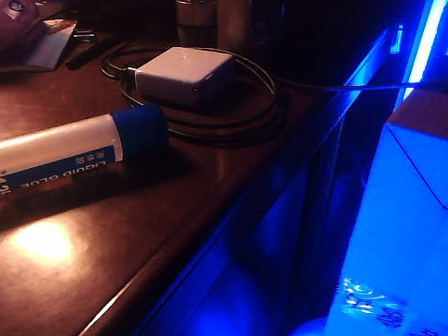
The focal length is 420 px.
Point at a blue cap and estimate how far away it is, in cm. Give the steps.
Pixel: (141, 126)
Endpoints: (119, 135), (165, 121)
Apparent size = sqrt((165 - 119)**2 + (135 - 121)**2) = 48 px
True size ~ 3.9 cm
Distance from the camera = focal length * true size / apparent size = 420 * 3.9 / 48 = 34.1 cm
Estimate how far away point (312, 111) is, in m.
0.391
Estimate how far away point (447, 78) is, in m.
0.352
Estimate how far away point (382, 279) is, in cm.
36.6
